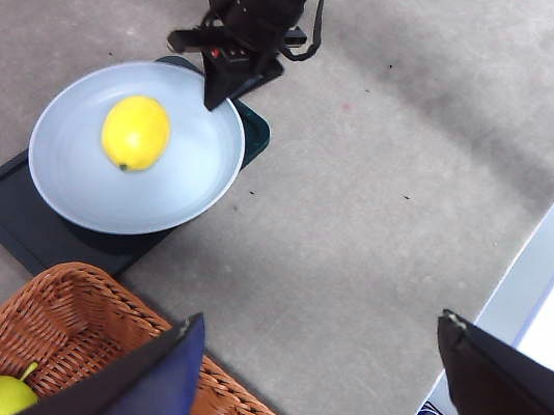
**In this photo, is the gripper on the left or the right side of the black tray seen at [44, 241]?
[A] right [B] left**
[A]

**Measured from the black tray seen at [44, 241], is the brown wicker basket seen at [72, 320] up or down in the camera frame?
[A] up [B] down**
[B]

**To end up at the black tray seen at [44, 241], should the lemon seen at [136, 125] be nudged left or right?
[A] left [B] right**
[A]

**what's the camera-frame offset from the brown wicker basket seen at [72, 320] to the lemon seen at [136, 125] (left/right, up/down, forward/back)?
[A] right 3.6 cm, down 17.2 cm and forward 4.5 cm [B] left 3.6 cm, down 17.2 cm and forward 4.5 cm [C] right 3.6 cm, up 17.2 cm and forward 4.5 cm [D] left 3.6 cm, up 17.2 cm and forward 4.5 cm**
[C]

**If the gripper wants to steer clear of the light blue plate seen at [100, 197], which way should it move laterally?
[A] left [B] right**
[B]

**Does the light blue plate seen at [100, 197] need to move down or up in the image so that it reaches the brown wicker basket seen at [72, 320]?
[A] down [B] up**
[A]

